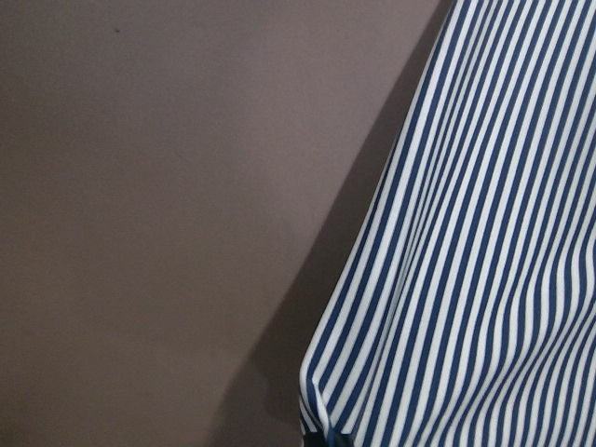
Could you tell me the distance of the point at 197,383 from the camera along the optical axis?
0.201m

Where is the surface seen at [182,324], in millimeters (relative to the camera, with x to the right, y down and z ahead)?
(-54, 46, 203)

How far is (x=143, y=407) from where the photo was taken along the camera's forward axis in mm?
199

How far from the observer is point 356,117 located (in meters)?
0.212

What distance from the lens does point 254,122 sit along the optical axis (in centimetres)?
21.1

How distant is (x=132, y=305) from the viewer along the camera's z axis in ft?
0.666

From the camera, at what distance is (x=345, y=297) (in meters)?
0.195

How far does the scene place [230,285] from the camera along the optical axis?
0.672 ft

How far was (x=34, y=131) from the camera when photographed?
0.208 metres

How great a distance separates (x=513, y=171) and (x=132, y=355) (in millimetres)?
204

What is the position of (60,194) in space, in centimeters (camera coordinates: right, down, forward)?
(-11.3, -1.5, 20.6)

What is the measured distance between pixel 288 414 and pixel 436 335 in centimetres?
7.8

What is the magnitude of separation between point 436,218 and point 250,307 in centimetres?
9.8

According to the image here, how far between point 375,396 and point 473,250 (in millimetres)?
82

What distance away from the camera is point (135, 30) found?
0.214 meters

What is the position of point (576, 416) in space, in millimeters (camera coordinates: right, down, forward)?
(134, 92, 207)

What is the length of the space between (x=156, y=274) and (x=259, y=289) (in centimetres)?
4.9

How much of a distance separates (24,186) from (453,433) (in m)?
0.232
